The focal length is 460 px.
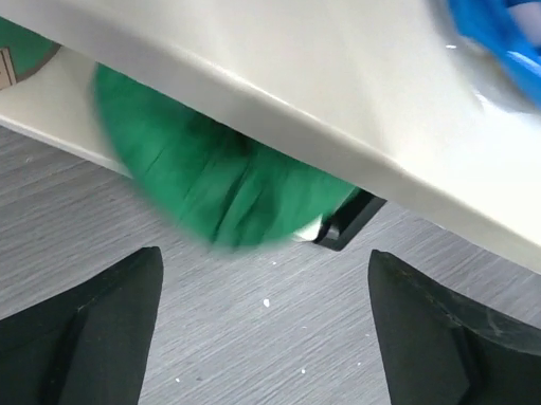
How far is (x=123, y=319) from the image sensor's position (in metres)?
0.111

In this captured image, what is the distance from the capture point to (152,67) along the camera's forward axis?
3.35 inches

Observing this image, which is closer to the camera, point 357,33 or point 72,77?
point 357,33

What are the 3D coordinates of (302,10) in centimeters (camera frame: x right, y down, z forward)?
(0.6, -3.7, 8.8)

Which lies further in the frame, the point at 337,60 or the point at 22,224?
the point at 22,224

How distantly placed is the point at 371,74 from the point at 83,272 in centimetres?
24.8

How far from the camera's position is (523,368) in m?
0.061

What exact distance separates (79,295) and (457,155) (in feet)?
0.297

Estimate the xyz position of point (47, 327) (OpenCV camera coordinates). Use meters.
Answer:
(-0.041, 0.023, 0.083)

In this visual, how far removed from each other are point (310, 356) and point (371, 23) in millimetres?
297

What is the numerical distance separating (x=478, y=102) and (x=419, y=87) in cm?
1.6

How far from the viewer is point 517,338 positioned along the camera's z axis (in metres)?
0.076

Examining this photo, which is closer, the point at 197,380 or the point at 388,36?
the point at 388,36

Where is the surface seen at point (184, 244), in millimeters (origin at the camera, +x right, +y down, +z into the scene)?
(-58, 29, 311)

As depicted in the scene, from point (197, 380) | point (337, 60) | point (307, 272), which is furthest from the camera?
point (307, 272)

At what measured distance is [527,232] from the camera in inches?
4.36

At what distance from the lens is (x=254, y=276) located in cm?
33.1

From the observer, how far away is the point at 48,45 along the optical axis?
228 mm

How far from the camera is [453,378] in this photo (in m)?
0.083

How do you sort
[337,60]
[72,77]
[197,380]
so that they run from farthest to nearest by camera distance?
[197,380] > [72,77] > [337,60]

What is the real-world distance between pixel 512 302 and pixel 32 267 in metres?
0.406

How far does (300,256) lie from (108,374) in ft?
0.818

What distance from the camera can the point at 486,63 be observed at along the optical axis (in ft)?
0.342
